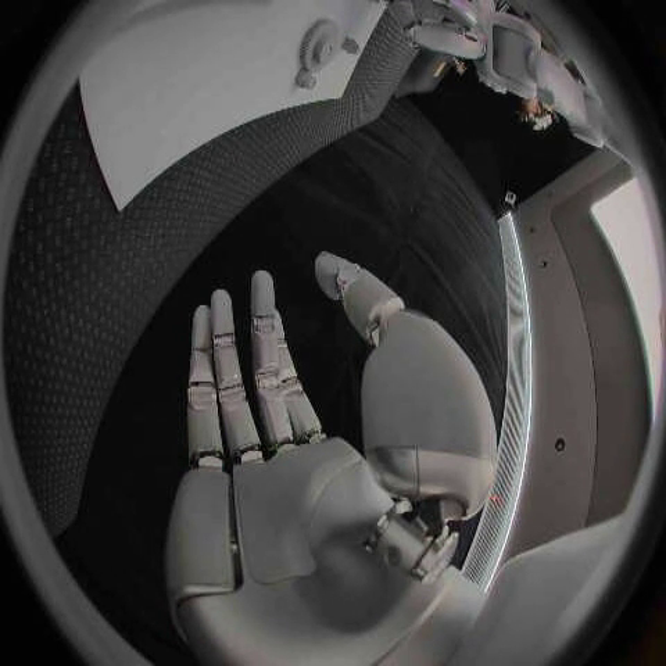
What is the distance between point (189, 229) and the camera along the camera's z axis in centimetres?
17.8

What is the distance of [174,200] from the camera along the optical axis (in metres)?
0.130

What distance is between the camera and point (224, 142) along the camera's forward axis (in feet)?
0.458

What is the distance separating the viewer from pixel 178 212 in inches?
5.73

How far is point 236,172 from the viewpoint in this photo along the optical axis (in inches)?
7.57

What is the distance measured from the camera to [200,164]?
0.132 metres

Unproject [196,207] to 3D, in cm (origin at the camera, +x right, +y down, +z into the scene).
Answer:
(-15.2, -11.6, 16.7)

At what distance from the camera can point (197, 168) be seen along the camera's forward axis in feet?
0.436

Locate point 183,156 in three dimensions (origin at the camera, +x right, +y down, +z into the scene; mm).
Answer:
(-127, -125, 108)

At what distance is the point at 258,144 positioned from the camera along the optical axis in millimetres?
191

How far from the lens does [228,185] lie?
0.637 ft
